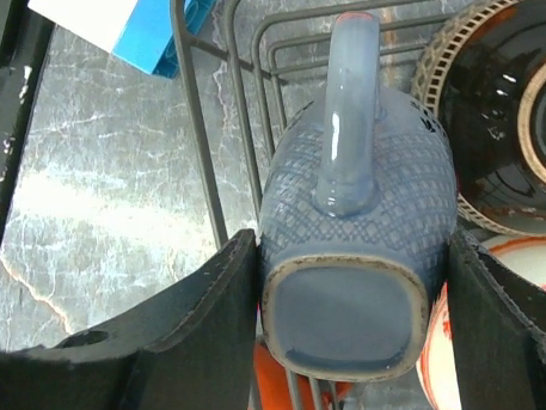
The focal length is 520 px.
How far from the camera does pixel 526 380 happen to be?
7.2 cm

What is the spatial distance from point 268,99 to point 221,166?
4.1cm

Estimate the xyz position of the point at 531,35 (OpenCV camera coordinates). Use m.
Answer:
(0.093, -0.062, 0.172)

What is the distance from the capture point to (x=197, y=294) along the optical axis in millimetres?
100

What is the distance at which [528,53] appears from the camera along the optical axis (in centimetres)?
16.8

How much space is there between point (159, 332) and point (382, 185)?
2.77 inches

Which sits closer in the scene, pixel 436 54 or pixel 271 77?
pixel 436 54

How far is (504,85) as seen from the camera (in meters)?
0.169

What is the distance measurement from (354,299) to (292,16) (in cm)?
15.9

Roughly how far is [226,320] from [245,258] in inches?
0.83

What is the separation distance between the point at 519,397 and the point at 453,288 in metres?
0.053

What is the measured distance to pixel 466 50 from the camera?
0.184 m

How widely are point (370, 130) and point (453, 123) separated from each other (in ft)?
0.270

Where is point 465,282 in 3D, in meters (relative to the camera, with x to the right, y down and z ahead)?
(0.044, 0.018, 0.113)

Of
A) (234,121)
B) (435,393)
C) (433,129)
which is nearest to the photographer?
(433,129)

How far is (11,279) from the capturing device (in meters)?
0.288

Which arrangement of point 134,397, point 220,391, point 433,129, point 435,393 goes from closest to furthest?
point 134,397 → point 220,391 → point 433,129 → point 435,393

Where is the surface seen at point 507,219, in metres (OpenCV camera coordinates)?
(0.095, 0.006, 0.197)

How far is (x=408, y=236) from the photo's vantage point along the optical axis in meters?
0.124

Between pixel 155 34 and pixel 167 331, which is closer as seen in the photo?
pixel 167 331

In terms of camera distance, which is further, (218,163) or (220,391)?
(218,163)

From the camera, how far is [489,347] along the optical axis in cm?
9.3

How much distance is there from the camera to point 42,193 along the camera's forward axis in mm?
278
